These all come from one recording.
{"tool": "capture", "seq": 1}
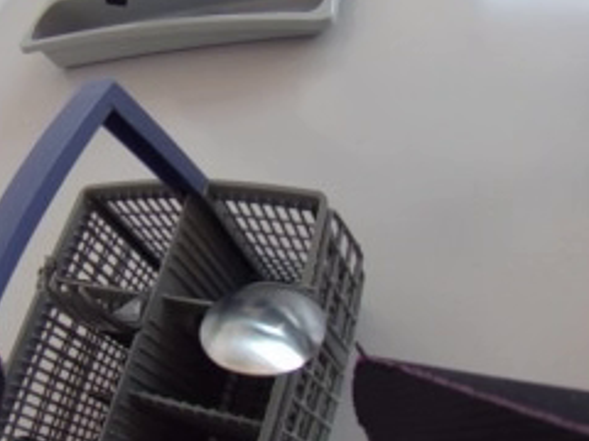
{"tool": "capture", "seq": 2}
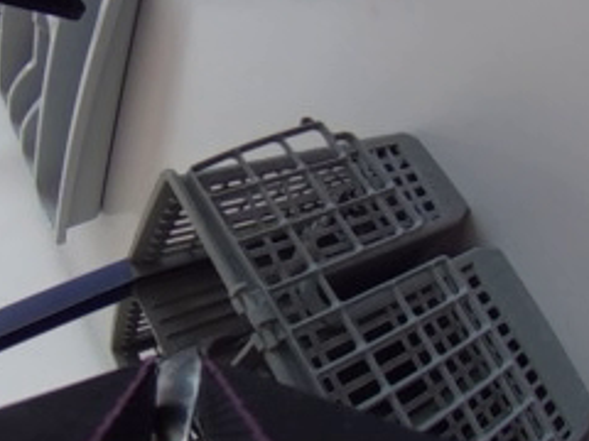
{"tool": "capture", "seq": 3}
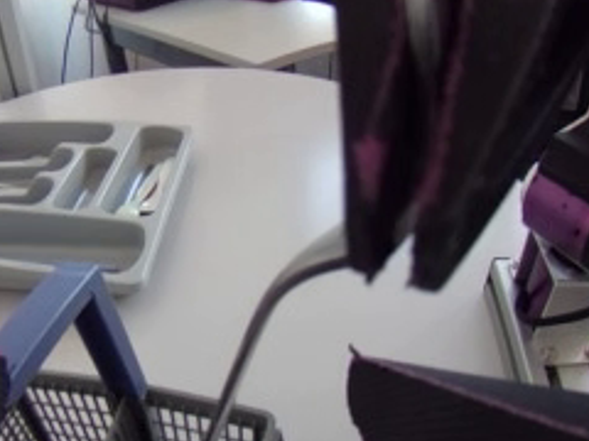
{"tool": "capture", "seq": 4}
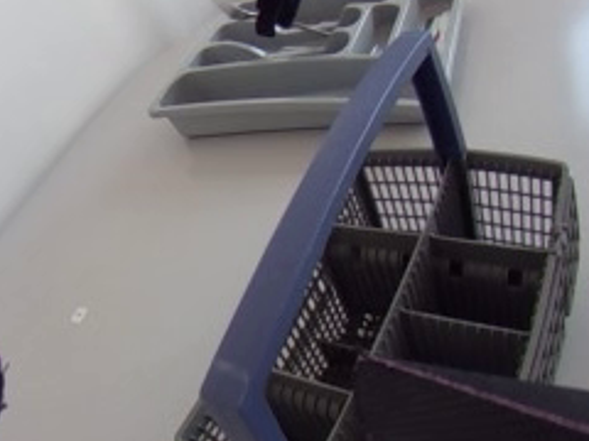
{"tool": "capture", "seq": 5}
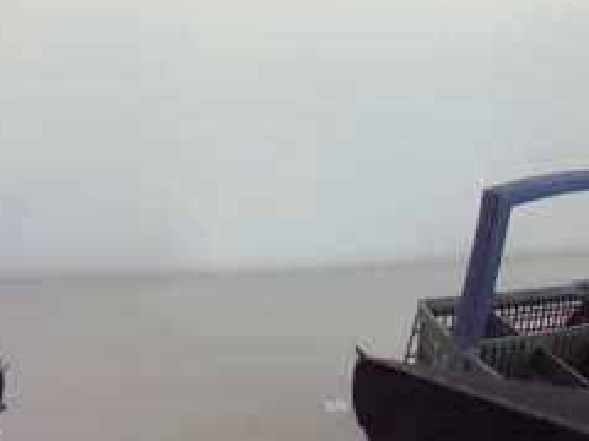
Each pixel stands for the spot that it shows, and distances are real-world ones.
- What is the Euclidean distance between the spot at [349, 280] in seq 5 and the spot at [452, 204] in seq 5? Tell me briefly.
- Just about 23.1 cm.
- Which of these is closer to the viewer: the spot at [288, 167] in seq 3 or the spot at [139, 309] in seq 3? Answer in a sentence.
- The nearer one is the spot at [139, 309] in seq 3.
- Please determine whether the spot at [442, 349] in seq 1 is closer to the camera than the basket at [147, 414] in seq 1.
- no
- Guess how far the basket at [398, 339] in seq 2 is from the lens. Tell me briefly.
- Looks like 16.7 cm.
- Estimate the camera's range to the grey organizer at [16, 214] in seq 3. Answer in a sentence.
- It's 50.6 cm away.
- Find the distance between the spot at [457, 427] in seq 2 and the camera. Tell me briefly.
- Looks like 15.8 cm.
